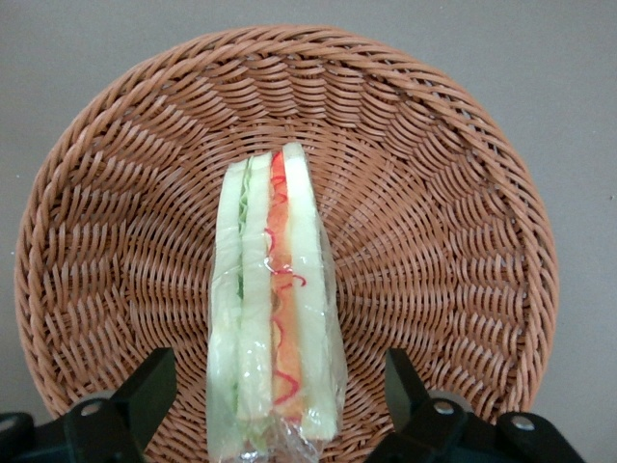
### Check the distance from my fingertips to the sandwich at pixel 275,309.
2.7 centimetres

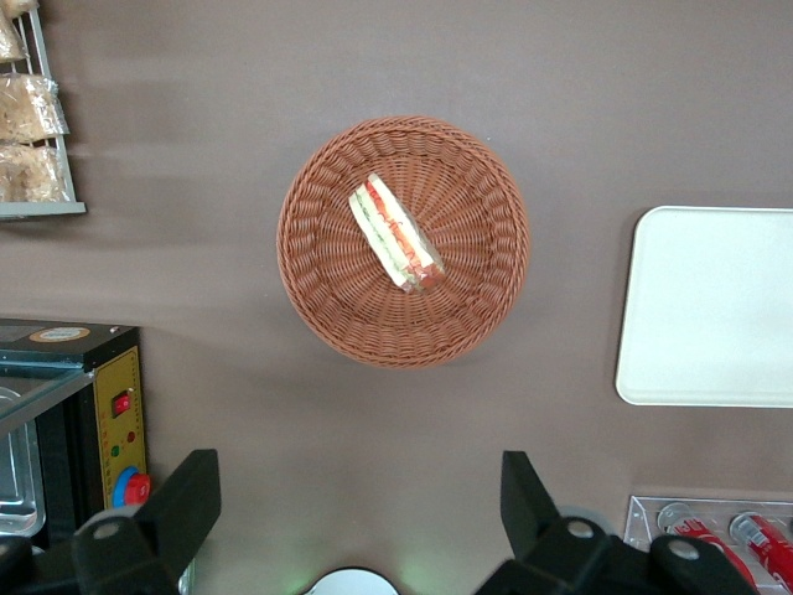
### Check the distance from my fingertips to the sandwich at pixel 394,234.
36.8 centimetres

